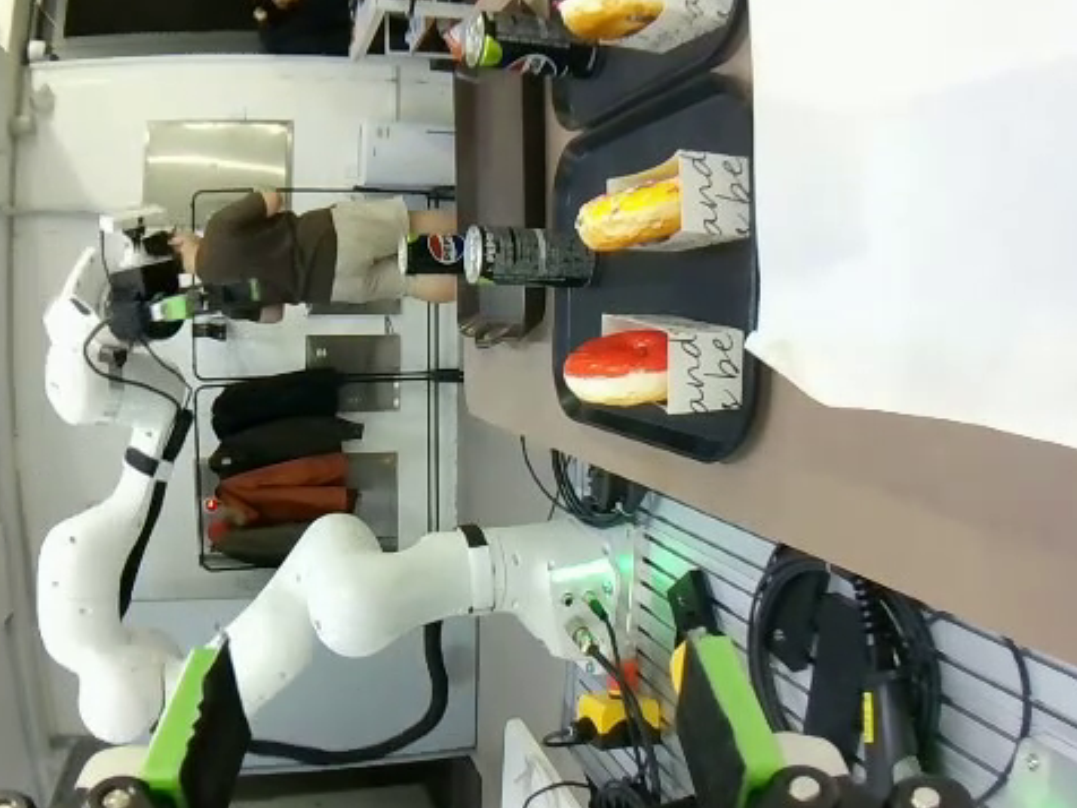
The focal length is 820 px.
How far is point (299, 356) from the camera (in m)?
4.074
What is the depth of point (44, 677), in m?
3.845
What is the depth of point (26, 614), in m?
3.770
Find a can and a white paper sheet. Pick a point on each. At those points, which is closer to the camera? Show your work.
Can: pixel (501, 256), depth ≈ 69.5 cm
White paper sheet: pixel (960, 19), depth ≈ 27.9 cm
Depths: 27.9 < 69.5
Closer to the camera: white paper sheet
